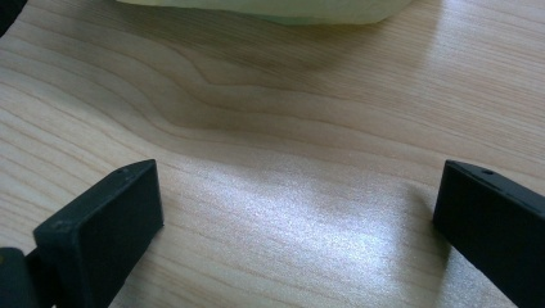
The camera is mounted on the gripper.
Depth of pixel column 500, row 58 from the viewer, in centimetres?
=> 13.3 centimetres
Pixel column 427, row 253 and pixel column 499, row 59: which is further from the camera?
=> pixel column 499, row 59
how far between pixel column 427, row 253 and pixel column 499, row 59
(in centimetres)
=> 10.4 centimetres
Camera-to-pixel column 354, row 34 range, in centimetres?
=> 13.9 centimetres
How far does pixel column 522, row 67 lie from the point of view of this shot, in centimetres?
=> 13.0 centimetres
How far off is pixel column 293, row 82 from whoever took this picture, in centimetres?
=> 12.6 centimetres
